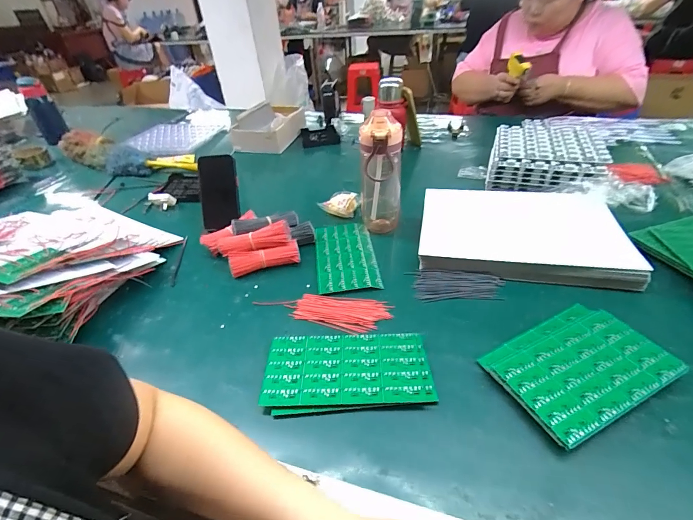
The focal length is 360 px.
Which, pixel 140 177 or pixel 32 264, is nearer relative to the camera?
pixel 32 264

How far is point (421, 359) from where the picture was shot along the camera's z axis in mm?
452

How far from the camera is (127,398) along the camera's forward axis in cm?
28.6

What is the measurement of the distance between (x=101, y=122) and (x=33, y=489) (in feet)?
5.521

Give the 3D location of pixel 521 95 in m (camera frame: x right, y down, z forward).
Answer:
(0.555, -0.522, 1.133)

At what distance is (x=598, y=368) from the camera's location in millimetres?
408

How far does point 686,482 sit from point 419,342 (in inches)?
11.26

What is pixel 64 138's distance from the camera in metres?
1.089

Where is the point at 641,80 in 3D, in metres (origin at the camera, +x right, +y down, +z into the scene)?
(0.879, -0.534, 1.061)

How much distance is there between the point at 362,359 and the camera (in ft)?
1.482

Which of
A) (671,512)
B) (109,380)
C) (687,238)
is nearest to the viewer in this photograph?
(109,380)

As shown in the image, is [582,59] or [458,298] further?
[582,59]

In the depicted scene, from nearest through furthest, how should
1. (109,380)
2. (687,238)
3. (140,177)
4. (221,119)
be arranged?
(109,380), (687,238), (140,177), (221,119)

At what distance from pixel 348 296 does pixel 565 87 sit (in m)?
1.041

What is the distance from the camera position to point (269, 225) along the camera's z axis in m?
0.632

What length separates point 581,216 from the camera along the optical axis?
0.683m

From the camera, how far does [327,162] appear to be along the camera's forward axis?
1.034 m

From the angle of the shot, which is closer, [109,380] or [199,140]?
[109,380]

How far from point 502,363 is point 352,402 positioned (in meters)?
0.185

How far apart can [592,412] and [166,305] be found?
23.13 inches

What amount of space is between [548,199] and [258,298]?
0.582 meters

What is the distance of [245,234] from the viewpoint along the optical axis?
2.043 feet

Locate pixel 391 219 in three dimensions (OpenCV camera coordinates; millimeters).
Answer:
(90, -80, 715)
